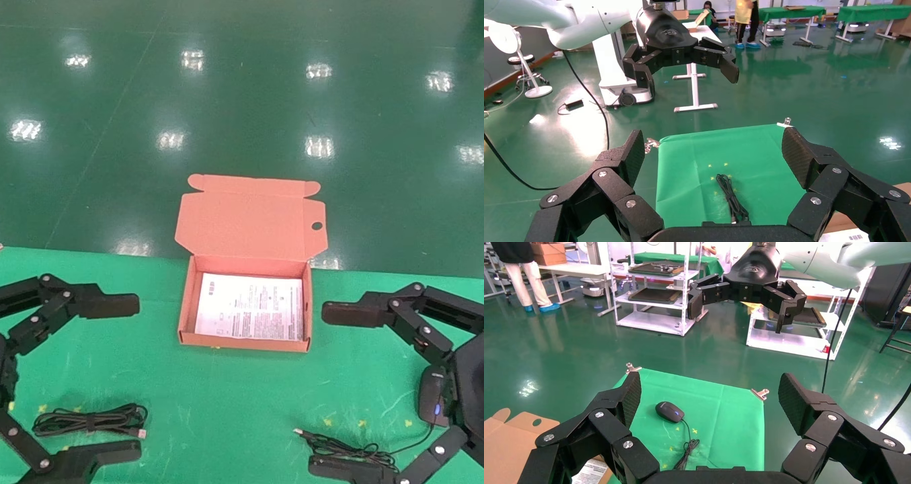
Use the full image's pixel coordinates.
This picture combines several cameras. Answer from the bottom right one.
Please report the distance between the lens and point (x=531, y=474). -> Roughly 2.9 inches.
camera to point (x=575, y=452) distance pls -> Roughly 3.8 inches.
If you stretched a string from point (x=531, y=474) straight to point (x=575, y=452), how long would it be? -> Roughly 0.9 inches.
